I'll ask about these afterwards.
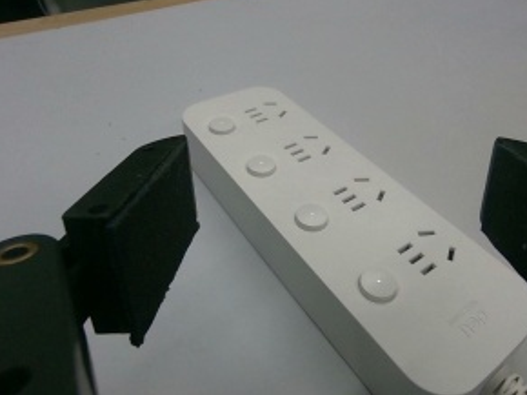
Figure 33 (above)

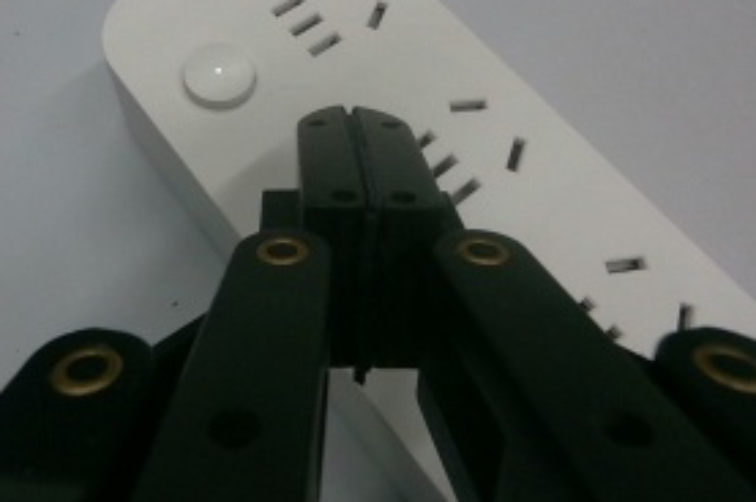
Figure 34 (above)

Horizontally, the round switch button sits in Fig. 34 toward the left.
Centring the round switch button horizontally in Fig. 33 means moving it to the left.
